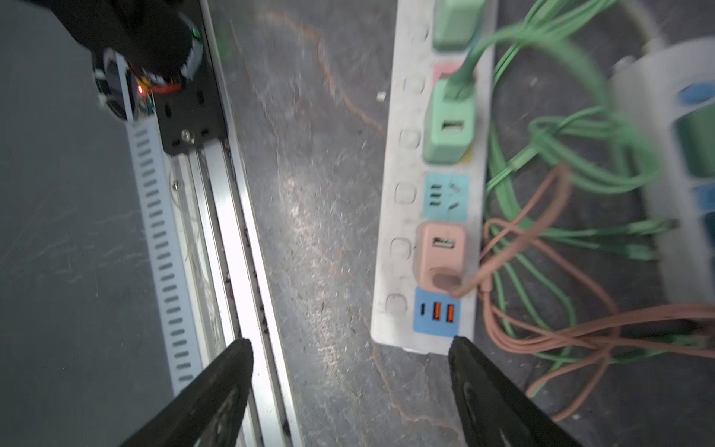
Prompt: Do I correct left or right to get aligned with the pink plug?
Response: right

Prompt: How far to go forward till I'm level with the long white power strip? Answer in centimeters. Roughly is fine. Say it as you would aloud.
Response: eleven centimetres

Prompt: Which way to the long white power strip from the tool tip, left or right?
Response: right

